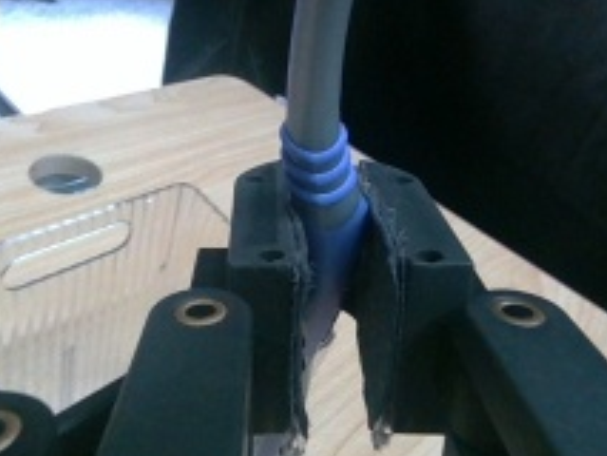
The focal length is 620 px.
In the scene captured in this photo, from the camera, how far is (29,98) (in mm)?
1551

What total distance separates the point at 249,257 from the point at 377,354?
0.078 feet

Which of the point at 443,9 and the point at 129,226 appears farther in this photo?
the point at 443,9

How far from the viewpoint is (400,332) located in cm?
8.2

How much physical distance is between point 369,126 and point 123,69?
822 mm

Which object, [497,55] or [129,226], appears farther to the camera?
[497,55]

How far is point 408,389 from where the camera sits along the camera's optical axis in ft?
0.277

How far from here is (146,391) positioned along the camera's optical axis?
0.060 meters

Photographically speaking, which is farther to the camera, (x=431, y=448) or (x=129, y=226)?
(x=431, y=448)

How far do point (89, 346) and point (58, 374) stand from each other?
0.055 feet

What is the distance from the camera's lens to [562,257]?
1.266 m

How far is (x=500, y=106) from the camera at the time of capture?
127.1 cm

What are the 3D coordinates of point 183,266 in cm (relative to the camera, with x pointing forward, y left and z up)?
(27.1, 5.3, -1.7)

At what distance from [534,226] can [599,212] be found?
12.8cm

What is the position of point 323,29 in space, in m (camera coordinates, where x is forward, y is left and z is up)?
(0.079, -0.002, 0.026)

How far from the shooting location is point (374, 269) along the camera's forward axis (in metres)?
0.091

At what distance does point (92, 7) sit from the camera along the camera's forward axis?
2151 millimetres

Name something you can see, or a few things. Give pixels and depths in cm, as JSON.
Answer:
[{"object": "grey toothbrush", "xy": [317, 69], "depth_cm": 8.3}]
